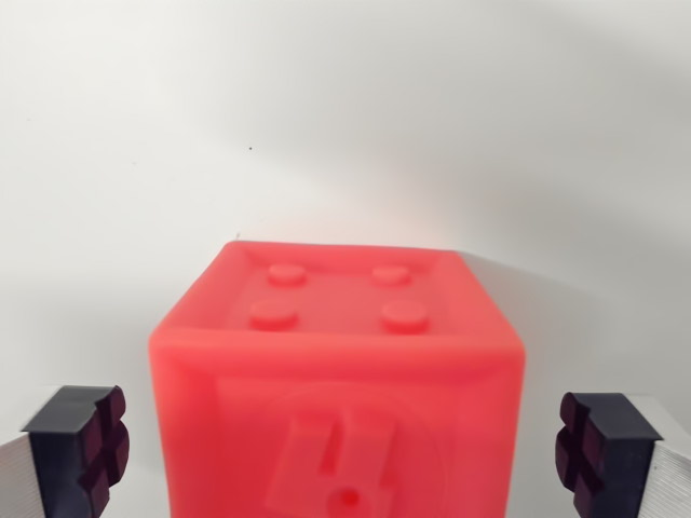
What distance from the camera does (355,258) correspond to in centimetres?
12.0

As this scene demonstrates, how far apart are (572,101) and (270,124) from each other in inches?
2.54

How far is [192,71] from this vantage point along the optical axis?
11.5 cm

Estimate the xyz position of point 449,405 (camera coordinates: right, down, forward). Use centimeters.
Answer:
(1.5, 2.2, 8.4)

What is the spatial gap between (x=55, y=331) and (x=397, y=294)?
3.38 inches

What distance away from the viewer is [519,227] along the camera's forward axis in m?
0.12

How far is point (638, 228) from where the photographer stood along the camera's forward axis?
0.12 meters

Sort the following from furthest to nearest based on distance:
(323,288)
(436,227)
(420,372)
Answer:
(436,227) → (323,288) → (420,372)

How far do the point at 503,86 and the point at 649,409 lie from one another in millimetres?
69

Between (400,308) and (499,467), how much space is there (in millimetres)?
29

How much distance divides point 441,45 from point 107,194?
79 millimetres

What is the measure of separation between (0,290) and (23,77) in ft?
0.16

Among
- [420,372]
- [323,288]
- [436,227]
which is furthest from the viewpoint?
[436,227]

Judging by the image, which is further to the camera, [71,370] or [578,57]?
[71,370]

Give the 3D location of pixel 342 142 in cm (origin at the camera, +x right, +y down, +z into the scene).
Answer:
(-0.2, -2.6, 11.9)

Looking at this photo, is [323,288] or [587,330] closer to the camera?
[323,288]

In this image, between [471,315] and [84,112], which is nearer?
[471,315]

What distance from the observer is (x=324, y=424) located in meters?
0.09

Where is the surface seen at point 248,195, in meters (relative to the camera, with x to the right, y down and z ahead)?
(-0.023, -0.015, 0.123)

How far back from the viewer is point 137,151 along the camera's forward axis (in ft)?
0.39

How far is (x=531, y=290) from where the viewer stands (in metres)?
0.13

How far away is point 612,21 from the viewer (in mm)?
112

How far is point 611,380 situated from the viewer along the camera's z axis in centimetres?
13.6
